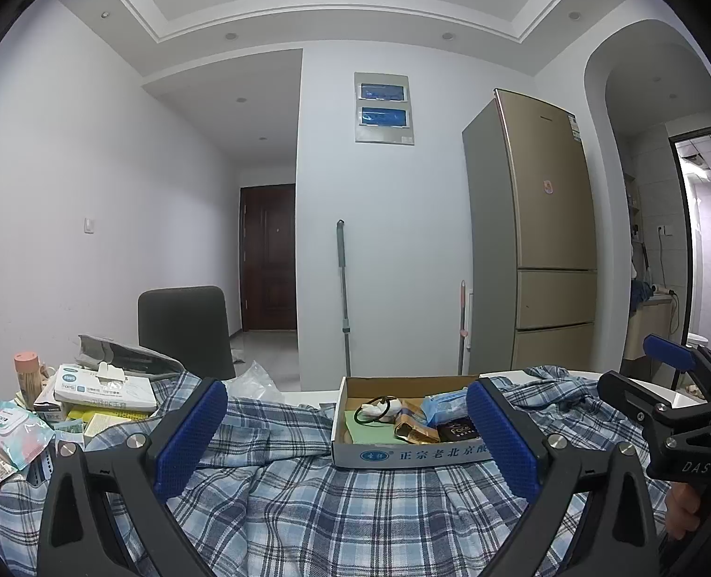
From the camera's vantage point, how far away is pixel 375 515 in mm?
210

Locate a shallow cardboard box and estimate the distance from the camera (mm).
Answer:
(395, 455), 278 mm

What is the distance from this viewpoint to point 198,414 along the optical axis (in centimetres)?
8.0

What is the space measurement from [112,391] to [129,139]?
2.052 m

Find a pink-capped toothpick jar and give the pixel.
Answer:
(27, 378)

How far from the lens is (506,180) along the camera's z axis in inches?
41.43

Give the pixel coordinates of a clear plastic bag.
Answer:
(255, 378)

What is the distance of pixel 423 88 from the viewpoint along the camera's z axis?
1.414m

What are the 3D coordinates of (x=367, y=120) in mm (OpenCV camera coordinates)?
(72, -940, 1418)

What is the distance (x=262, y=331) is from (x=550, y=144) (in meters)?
4.043

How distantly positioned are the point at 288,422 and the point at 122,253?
1.939 m

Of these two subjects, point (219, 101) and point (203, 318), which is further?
point (219, 101)

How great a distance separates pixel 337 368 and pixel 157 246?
5.814 feet

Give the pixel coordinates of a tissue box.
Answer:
(105, 390)

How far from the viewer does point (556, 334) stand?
3.407ft

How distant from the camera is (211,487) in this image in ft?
0.676

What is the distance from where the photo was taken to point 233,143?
2.948m

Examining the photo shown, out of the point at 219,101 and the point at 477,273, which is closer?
the point at 477,273

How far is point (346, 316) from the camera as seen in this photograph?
57.53 inches

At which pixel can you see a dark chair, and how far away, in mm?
[184, 336], 902 mm

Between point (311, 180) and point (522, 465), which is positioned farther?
point (311, 180)

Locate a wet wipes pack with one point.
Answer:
[11, 429]

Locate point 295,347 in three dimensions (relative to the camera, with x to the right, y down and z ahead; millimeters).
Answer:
(-712, 709, 3340)
